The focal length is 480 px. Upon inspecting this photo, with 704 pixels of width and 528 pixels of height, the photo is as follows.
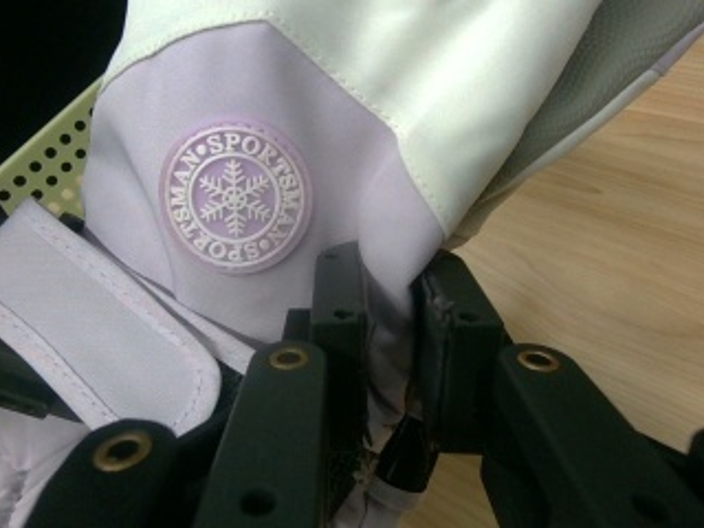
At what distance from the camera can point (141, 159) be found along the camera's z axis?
0.09 metres

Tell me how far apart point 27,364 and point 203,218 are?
6.2 centimetres

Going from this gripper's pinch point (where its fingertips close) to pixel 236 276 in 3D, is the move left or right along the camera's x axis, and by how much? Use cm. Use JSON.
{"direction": "left", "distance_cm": 2.9}

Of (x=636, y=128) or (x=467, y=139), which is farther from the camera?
(x=636, y=128)

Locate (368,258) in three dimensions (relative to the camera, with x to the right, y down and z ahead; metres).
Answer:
(0.003, -0.001, 0.098)

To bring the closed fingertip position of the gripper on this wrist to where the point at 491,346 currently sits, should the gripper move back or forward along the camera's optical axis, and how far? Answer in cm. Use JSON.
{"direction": "back", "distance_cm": 3.6}

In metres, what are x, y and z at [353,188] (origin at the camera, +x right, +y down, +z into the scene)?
(0.000, -0.015, 0.097)

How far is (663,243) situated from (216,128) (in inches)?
9.93

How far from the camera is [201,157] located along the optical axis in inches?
3.58

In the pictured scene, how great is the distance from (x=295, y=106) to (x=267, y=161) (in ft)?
0.04

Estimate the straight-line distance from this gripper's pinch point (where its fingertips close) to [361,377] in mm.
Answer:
37

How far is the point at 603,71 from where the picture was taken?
0.09 metres

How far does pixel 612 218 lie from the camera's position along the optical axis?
0.888ft

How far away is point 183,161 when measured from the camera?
9.1cm

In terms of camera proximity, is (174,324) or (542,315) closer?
(174,324)

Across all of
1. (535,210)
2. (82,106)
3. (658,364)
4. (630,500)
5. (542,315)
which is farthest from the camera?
(82,106)

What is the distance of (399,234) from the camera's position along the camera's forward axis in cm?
9.3

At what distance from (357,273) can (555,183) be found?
243mm

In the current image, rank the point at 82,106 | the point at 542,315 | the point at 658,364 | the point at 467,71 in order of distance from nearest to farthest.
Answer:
the point at 467,71 → the point at 658,364 → the point at 542,315 → the point at 82,106

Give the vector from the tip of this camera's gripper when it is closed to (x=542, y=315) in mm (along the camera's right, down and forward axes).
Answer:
(94, 21, 140)

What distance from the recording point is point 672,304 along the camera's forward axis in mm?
237

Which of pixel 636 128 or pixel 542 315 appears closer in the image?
pixel 542 315

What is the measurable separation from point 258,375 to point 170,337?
0.116 feet

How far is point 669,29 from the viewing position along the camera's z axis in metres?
0.09

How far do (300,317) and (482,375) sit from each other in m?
0.04

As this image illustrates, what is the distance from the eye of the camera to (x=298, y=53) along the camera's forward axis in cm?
8.8

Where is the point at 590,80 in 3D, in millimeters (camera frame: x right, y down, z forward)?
(46, -35, 92)
